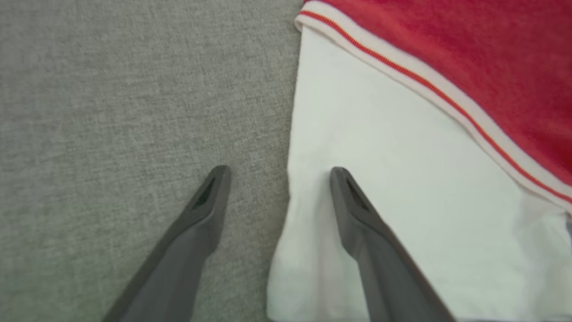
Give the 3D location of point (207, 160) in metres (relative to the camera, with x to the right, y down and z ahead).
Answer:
(-0.027, 0.000, 0.091)

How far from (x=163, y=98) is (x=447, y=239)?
12.4 centimetres

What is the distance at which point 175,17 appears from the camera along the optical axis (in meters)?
0.110

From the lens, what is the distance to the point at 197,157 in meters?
0.090

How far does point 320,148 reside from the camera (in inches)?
4.22

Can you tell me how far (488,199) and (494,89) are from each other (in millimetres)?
55

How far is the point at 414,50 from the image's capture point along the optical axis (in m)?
0.133

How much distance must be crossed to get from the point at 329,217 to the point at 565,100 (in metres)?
0.127

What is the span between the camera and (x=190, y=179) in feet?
0.286

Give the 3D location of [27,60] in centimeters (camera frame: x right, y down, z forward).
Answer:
(-9.0, -3.5, 8.5)

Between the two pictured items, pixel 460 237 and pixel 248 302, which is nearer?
pixel 248 302

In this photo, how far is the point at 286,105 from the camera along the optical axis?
0.362 feet

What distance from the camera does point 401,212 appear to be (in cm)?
10.9

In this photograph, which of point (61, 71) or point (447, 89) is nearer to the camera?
point (61, 71)

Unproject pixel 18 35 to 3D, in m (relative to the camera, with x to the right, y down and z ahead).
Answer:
(-0.097, -0.046, 0.087)

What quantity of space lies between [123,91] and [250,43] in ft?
0.184

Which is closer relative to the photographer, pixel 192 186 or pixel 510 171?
pixel 192 186

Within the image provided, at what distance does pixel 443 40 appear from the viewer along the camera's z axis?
0.133 m

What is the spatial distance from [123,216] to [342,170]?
0.243ft

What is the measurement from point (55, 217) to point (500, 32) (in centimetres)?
19.1

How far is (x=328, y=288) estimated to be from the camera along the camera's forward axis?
0.090 meters
